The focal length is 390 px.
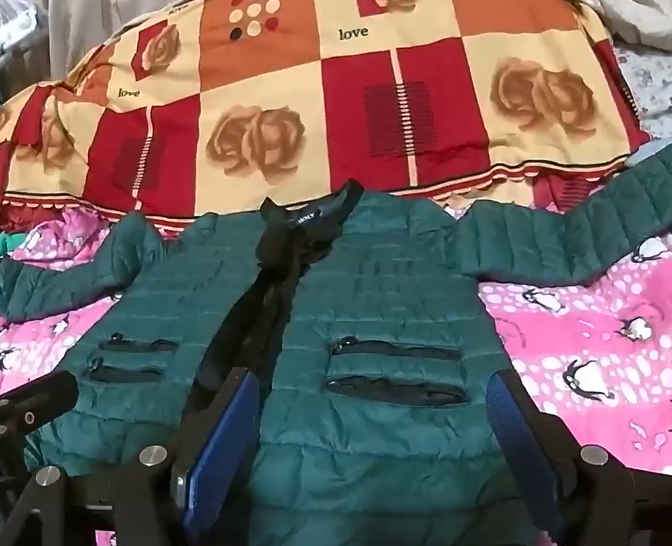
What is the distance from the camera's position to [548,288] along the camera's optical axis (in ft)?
1.446

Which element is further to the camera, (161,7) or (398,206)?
(161,7)

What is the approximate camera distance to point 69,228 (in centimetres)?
65.8

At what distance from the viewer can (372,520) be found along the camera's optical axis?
0.211 metres

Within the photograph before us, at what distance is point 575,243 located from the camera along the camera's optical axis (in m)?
0.465

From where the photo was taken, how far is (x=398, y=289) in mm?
398

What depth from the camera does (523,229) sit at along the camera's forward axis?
1.632 ft

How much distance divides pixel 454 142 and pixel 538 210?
182mm

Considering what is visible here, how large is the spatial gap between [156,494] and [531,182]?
662mm

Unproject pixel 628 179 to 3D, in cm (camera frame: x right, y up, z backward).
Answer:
(41.8, 13.6, -44.4)

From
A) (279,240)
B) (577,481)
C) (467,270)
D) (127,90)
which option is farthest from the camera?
(127,90)

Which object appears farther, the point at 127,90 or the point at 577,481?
the point at 127,90

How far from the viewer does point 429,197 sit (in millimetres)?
635

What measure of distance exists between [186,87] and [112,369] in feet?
2.133

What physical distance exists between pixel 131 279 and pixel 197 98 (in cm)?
44.1

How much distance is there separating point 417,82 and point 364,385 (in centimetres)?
55.6

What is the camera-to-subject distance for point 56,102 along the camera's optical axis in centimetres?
63.6

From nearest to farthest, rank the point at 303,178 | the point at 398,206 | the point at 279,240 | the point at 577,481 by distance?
the point at 577,481 → the point at 279,240 → the point at 398,206 → the point at 303,178

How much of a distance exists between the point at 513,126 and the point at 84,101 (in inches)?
34.94

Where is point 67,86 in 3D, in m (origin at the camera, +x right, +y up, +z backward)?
(-0.658, 0.443, -0.713)

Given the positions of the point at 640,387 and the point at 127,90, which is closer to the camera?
the point at 640,387

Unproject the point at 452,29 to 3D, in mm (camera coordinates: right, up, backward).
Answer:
(206, 453, -608)

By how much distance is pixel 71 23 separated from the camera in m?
0.770
